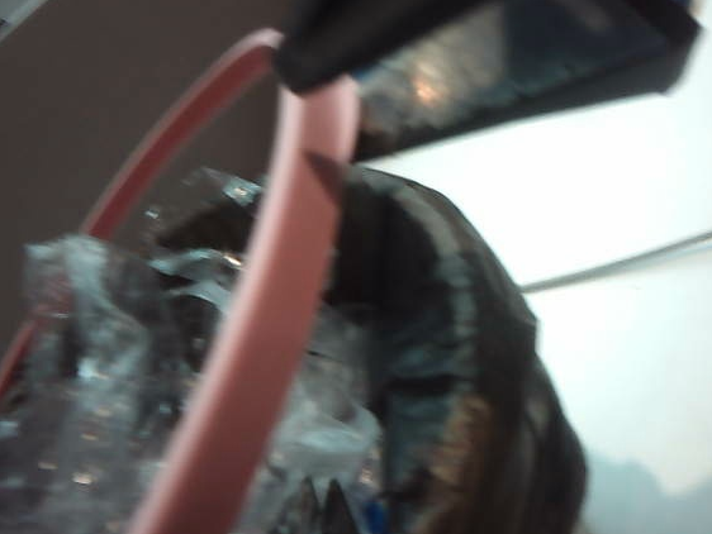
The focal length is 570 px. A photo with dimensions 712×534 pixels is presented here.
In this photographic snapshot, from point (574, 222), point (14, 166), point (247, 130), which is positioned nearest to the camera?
point (574, 222)

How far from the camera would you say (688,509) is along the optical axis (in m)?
0.328

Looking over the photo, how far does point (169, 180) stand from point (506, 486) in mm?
642

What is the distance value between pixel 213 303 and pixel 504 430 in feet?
0.432

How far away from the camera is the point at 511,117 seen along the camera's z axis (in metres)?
0.130

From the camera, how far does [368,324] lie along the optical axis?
24.2cm

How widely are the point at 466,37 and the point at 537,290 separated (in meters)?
0.380

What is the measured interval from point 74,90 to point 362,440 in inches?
22.46

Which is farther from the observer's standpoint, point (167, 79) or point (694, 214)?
point (167, 79)

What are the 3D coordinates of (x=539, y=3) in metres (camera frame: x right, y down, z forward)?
(0.041, -0.060, 0.130)

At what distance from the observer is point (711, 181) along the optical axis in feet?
1.503

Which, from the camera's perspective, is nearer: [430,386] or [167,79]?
[430,386]

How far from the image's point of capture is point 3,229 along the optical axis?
58.0cm

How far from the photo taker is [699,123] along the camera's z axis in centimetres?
50.1

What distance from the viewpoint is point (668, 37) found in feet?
0.403

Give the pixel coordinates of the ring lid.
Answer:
(255,346)

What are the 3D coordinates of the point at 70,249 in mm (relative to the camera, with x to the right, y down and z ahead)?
(-85, -5, 175)

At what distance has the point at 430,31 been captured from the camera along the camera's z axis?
0.302ft
